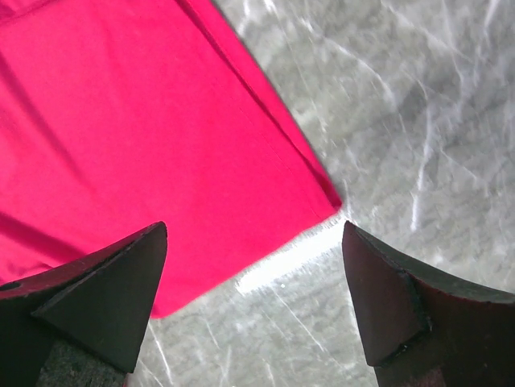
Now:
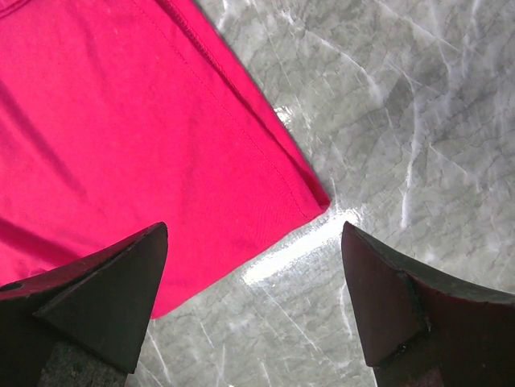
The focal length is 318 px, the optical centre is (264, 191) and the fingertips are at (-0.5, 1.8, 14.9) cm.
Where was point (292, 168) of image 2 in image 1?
[306, 170]
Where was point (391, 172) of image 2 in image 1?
[403, 176]
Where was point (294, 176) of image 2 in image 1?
[307, 177]
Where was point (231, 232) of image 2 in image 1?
[243, 231]
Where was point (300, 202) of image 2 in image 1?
[313, 202]
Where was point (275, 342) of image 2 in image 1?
[282, 343]
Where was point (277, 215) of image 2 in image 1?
[289, 215]
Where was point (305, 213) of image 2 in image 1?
[318, 213]
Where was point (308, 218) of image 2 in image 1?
[321, 218]
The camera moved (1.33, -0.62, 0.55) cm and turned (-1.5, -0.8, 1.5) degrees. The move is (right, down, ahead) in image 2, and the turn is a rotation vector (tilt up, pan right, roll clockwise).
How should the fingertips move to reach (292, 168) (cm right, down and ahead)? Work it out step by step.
Match in image 1: (306, 170)
Lens distortion: small
Without the rotation = (306, 170) rotated by (1.5, 0.8, -1.5) degrees = (310, 160)
Disparity in x = 310 - 292 = 18 px
Pixels from centre = 310 - 264 = 46 px
Depth = (focal length · move right - pixels from centre · move ahead) / disparity = (318 · 1.33 - 46 · 0.55) / 18 = (422.94 - 25.3) / 18 = 397.64 / 18 = 22.1 cm
Right of the camera = (x - centre x) · depth / focal length = (292 - 264) · 22.1 / 318 = 1.9 cm
Down from the camera = (y - centre y) · depth / focal length = (168 - 191) · 22.1 / 318 = -1.6 cm
From the fingertips = (right, down, depth) - fingertips = (1.9, -1.6, 22.1) - (-0.5, 1.8, 14.9) = (2.4, -3.4, 7.2) cm
If I closed now, would that point be between the fingertips? no
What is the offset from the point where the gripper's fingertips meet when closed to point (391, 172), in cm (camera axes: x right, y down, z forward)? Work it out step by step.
Match in image 1: (403, 176)
Lens distortion: small
Without the rotation = (403, 176) rotated by (1.5, 0.8, -1.5) degrees = (408, 164)
Disparity in x = 408 - 391 = 17 px
Pixels from centre = 408 - 264 = 144 px
Depth = (focal length · move right - pixels from centre · move ahead) / disparity = (318 · 1.33 - 144 · 0.55) / 17 = (422.94 - 79.2) / 17 = 343.74 / 17 = 20.2 cm
Right of the camera = (x - centre x) · depth / focal length = (391 - 264) · 20.2 / 318 = 8.1 cm
Down from the camera = (y - centre y) · depth / focal length = (172 - 191) · 20.2 / 318 = -1.2 cm
From the fingertips = (right, down, depth) - fingertips = (8.1, -1.2, 20.2) - (-0.5, 1.8, 14.9) = (8.6, -3.0, 5.3) cm
If I closed now, would that point be between the fingertips? no
